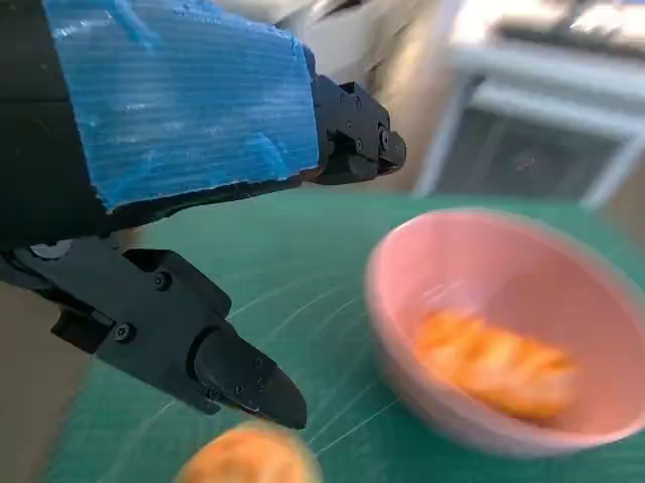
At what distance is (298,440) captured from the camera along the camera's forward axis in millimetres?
273

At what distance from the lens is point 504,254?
347 millimetres

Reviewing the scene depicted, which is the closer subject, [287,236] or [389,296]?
[389,296]

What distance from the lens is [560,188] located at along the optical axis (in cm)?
132.6

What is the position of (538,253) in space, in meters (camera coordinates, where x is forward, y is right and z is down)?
(0.335, 0.185, 0.008)

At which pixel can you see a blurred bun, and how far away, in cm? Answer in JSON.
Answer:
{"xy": [243, 460], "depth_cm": 21.4}

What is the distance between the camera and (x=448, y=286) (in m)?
0.351

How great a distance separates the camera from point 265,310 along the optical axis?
354 millimetres

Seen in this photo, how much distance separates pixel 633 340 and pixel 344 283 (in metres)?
0.228

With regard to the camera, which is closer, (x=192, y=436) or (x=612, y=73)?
(x=192, y=436)

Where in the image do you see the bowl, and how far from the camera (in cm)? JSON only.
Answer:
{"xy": [454, 303], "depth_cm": 34.9}

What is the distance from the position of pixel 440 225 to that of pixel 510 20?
0.974 metres

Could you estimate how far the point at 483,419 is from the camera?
0.204 m

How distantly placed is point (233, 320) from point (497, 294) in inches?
9.18

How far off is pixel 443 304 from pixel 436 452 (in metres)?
0.120

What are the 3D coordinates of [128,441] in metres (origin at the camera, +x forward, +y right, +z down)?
(0.260, -0.128, 0.131)

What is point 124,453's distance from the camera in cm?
25.4

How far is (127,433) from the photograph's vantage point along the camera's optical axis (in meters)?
0.264

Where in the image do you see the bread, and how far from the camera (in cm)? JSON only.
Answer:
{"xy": [496, 365], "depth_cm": 27.3}

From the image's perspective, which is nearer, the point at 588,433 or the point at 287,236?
the point at 588,433
